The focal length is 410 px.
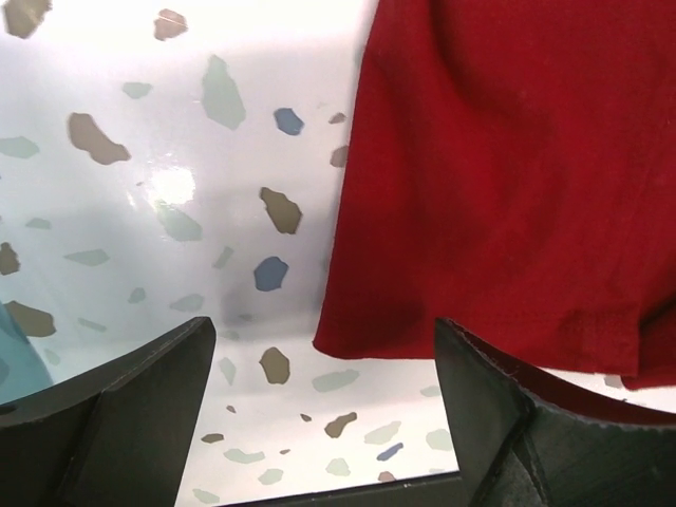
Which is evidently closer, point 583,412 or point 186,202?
point 583,412

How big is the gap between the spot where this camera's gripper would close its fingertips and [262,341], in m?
0.036

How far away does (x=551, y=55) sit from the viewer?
128mm

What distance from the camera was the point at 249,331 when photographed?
168 mm

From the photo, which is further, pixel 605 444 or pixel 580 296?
pixel 580 296

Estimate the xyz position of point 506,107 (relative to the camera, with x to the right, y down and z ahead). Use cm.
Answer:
(5.3, -4.9, 13.4)

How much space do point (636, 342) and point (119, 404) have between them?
20.1cm

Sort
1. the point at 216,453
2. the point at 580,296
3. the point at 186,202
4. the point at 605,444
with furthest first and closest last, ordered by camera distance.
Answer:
the point at 216,453
the point at 580,296
the point at 186,202
the point at 605,444

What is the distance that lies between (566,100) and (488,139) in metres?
0.028

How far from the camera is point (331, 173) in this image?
0.141 meters

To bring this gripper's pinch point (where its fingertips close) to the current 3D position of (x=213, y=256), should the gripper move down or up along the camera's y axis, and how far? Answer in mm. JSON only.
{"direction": "up", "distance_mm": 25}

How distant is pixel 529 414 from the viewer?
7.3 centimetres

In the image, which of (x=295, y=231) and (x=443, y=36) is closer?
(x=443, y=36)

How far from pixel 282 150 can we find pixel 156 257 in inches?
2.40

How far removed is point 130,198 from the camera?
0.139 m

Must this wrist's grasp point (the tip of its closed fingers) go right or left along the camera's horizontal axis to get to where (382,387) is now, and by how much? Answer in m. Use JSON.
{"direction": "right", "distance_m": 0.026}

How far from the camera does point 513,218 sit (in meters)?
0.152

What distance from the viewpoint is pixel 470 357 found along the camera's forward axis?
10.5 centimetres

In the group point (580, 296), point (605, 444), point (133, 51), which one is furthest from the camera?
point (580, 296)

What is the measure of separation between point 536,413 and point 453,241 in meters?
0.090

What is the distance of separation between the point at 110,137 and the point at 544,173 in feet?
0.480

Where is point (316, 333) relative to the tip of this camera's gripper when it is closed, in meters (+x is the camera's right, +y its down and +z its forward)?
(-0.004, 0.007, 0.021)

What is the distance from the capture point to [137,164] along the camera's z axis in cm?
13.4

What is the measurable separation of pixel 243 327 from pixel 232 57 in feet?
0.326

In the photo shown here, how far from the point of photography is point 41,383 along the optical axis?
0.170 m

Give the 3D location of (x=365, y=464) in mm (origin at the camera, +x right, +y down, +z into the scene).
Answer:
(11, 107, 211)

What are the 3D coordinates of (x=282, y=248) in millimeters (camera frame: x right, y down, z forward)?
(-23, -3, 152)
